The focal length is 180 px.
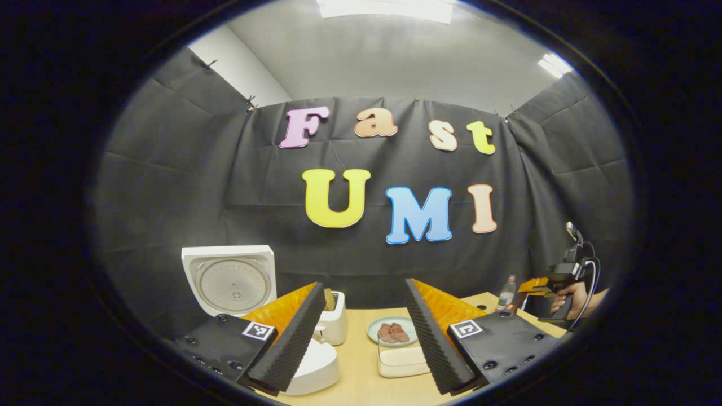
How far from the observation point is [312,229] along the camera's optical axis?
2.931ft

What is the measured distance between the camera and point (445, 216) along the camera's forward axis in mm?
874

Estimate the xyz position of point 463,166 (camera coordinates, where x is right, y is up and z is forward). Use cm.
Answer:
(59.2, 26.5, 91.4)

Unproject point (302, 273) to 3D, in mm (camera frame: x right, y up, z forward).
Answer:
(-320, -409, 866)

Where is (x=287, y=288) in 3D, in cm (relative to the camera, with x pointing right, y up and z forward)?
(-41.7, -52.5, 84.9)

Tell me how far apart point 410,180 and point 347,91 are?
2.406 m

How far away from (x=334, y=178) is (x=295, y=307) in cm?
88.2

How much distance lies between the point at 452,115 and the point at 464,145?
0.255m

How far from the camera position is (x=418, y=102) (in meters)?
0.966

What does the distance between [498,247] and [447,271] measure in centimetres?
39.1

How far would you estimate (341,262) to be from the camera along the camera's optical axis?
875 mm

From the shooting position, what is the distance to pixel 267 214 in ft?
2.957

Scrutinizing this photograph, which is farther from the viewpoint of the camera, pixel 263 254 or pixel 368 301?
pixel 368 301

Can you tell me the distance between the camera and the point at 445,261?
849 millimetres

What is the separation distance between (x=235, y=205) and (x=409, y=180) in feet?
3.377

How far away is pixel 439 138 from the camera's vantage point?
0.943 m

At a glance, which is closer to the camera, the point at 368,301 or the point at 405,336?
the point at 405,336

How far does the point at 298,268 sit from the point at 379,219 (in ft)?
1.742

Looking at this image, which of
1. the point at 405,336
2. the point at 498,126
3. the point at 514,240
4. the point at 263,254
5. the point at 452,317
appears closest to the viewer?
the point at 452,317

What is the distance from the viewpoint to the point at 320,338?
0.447m

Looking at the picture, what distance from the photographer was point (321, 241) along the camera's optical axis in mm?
887

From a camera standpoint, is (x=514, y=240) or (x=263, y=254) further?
(x=514, y=240)

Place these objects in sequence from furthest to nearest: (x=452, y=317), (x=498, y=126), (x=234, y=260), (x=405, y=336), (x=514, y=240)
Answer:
(x=498, y=126) > (x=514, y=240) > (x=405, y=336) > (x=234, y=260) > (x=452, y=317)
